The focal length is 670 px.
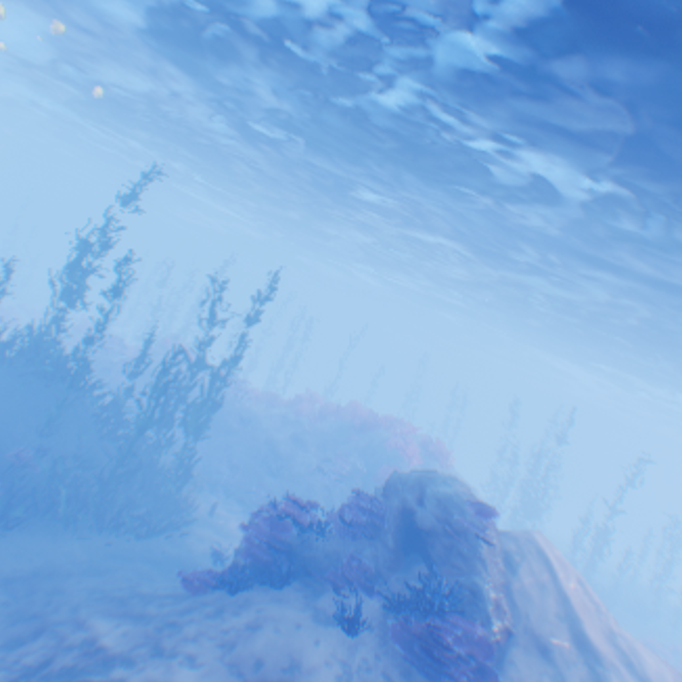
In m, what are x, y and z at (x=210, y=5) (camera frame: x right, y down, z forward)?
(-3.30, -8.50, 15.76)

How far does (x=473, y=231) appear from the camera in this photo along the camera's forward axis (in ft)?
87.9

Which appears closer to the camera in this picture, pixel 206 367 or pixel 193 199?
pixel 206 367

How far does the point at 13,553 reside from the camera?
14828 millimetres

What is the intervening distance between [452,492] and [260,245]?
61022mm

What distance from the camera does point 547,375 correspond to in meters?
75.6

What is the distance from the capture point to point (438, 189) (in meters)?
23.1

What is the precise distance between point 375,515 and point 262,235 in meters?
50.0

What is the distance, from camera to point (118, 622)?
11.9 meters

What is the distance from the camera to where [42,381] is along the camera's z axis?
19175mm

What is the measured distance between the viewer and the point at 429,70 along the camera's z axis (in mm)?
14243

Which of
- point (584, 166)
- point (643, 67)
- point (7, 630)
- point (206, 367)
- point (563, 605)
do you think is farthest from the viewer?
point (206, 367)

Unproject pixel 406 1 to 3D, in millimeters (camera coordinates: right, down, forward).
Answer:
(1262, -6494, 11796)

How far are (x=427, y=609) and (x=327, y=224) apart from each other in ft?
103

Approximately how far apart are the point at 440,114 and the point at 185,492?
1330 cm

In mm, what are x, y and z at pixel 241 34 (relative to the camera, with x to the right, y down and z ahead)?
(-2647, -8214, 16775)

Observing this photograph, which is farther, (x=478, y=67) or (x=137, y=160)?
(x=137, y=160)

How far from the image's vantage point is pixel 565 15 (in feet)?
33.6

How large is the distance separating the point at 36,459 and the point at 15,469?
109cm

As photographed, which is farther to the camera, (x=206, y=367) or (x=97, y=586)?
(x=206, y=367)

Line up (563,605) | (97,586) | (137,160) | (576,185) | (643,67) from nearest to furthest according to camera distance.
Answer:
(643,67), (563,605), (97,586), (576,185), (137,160)

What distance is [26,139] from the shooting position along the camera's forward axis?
68.6 meters

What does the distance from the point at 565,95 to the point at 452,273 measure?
2545cm
